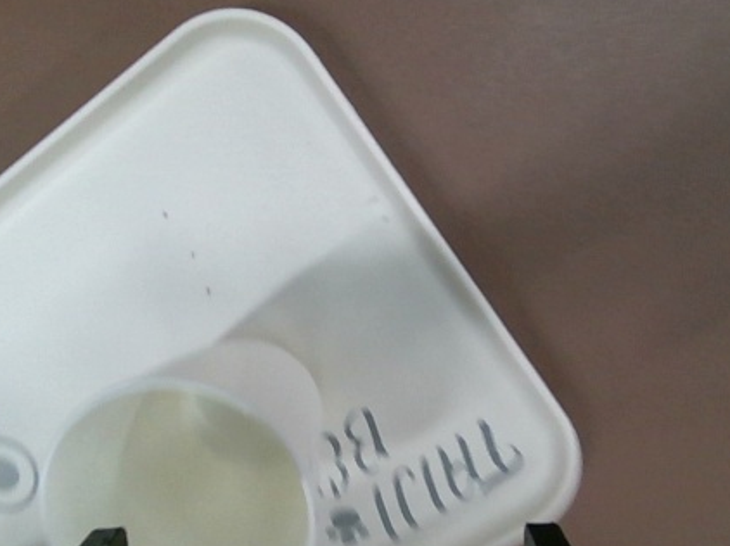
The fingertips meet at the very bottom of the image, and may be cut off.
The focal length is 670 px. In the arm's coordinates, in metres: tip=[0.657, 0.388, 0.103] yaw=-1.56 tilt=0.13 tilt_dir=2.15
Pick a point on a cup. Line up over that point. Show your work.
Cup: pixel (185, 457)
Spot straight below the gripper: (368, 405)
Gap right in the image ≈ -0.068 m
Gap up in the image ≈ -0.017 m
Image right, in the arm's axes = (cos(yaw), sin(yaw)) = (cos(-1.56), sin(-1.56)) = (0.011, -1.000)
Image up, in the arm's axes = (-sin(yaw), cos(yaw)) = (1.000, 0.011)
Move = gap right × image right + gap up × image up = -0.068 × (0.011, -1.000) + (-0.017) × (1.000, 0.011) = (-0.018, 0.068) m
Goal = tip + move = (0.657, 0.388) + (-0.018, 0.068) = (0.639, 0.456) m
Distance to move = √((-0.018)² + 0.068²) = 0.070 m
Already lined up (within 0.02 m)? 0.070 ≥ 0.02, so no
